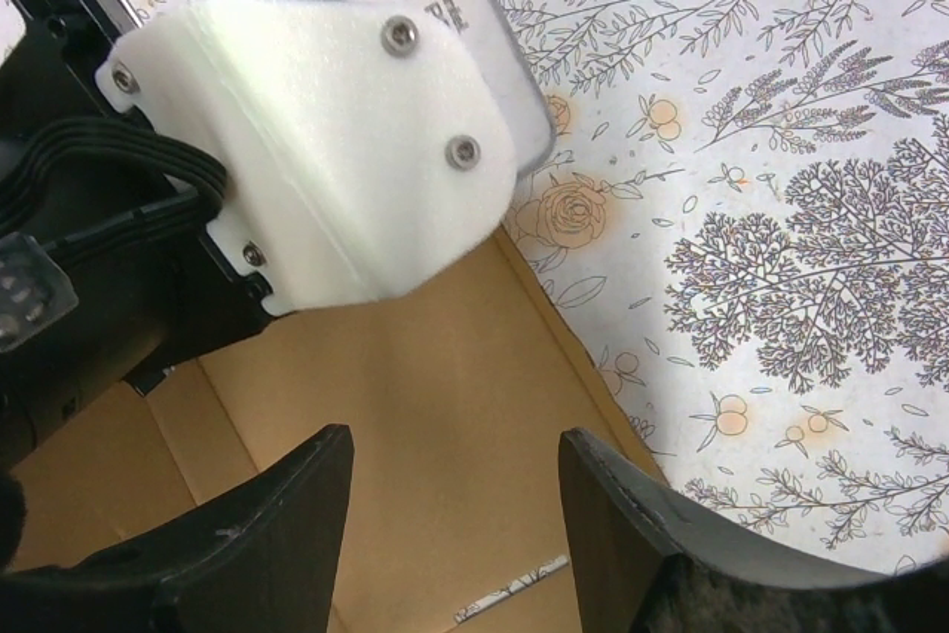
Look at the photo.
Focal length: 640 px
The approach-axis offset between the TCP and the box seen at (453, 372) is 79 millimetres.
